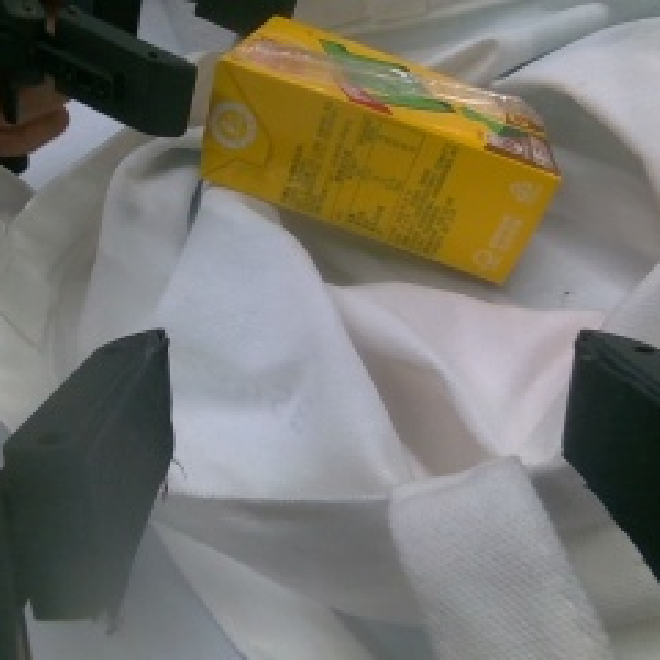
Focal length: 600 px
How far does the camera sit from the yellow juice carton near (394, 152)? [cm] I'd estimate 18.3 centimeters.
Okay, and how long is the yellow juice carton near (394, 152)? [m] Maybe 0.109 meters.
